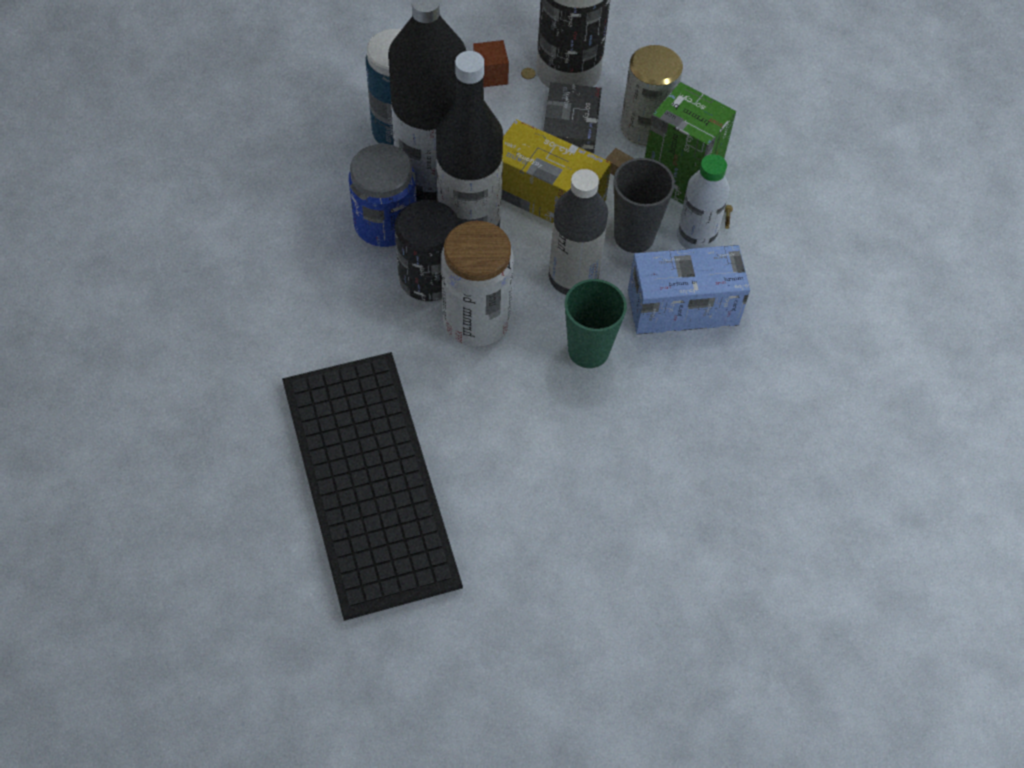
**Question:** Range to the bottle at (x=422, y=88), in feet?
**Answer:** 5.0 ft

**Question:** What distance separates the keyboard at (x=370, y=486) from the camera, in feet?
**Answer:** 4.9 ft

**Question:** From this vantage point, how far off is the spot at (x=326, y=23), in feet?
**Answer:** 6.1 ft

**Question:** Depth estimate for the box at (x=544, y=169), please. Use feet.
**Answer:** 5.4 ft

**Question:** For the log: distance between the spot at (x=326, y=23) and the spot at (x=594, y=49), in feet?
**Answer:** 1.2 ft

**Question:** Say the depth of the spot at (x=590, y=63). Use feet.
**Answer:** 5.8 ft

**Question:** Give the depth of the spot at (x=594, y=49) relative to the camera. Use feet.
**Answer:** 5.7 ft

